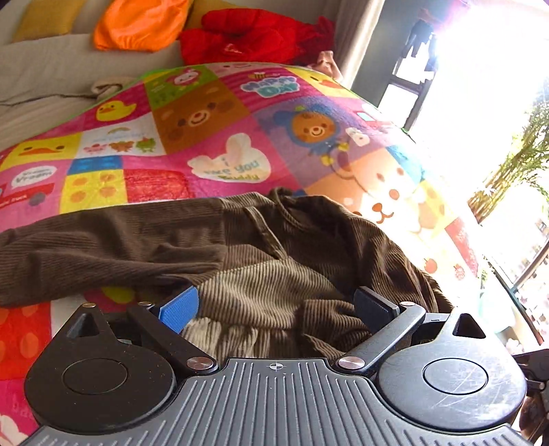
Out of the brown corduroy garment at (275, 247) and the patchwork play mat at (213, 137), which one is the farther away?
The patchwork play mat

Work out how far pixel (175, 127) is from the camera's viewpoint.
50.2 centimeters

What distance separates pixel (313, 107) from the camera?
49.5 centimeters

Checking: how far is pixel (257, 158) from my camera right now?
46.8 centimeters

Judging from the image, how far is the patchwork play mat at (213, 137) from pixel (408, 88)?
284.2 centimeters

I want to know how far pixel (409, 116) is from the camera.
239.1 centimeters

